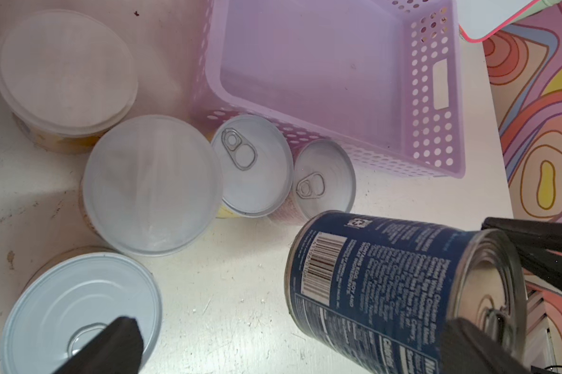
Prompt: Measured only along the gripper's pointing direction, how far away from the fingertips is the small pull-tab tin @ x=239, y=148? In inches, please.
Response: Roughly 6.1 in ahead of the tips.

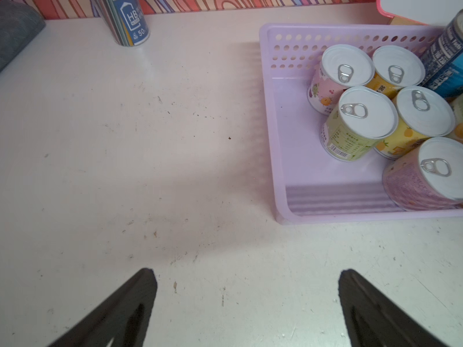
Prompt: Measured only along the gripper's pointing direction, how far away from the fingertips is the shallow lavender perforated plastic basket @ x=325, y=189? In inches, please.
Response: Roughly 6.7 in ahead of the tips.

